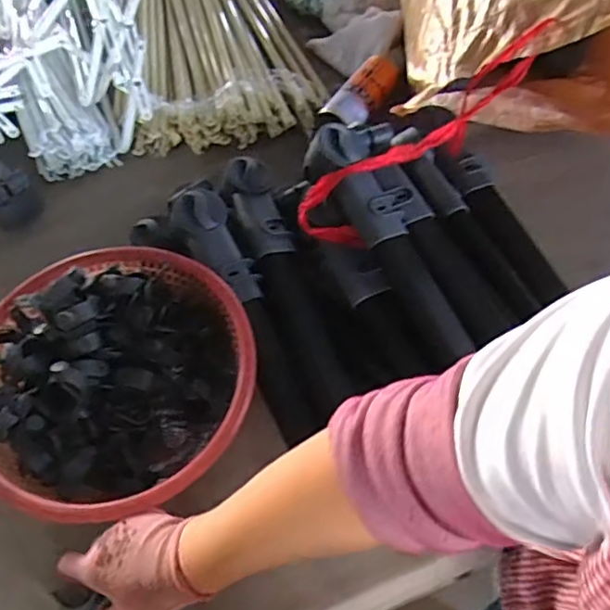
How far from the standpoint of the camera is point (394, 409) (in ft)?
1.142

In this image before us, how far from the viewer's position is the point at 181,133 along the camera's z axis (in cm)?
88.0

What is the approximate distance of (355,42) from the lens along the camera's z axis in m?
1.009

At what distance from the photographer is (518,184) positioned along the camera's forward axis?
82.9cm

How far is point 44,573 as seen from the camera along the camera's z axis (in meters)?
0.565

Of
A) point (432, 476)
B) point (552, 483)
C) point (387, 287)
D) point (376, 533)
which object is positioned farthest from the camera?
point (387, 287)

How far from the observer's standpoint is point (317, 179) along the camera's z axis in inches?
27.32

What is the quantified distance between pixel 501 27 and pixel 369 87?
8.25 inches

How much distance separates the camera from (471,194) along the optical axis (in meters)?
0.797

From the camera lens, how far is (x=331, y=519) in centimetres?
39.9

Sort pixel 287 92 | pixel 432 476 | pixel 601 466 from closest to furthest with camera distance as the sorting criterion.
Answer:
pixel 601 466 < pixel 432 476 < pixel 287 92

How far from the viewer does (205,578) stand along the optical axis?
17.29 inches

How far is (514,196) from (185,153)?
1.631ft

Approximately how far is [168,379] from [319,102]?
530 millimetres

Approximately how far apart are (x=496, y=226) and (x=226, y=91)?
455 millimetres

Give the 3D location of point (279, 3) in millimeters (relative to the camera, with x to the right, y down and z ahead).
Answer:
(-51, -601, 1118)

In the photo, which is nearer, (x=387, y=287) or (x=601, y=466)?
(x=601, y=466)

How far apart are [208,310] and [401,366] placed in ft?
0.754

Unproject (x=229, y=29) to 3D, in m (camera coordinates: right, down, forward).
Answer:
(-0.133, -0.484, 0.983)

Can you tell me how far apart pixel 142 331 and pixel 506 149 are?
0.581 metres

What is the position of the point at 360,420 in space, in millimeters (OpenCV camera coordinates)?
(34, 72, 363)

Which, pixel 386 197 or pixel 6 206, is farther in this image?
pixel 6 206
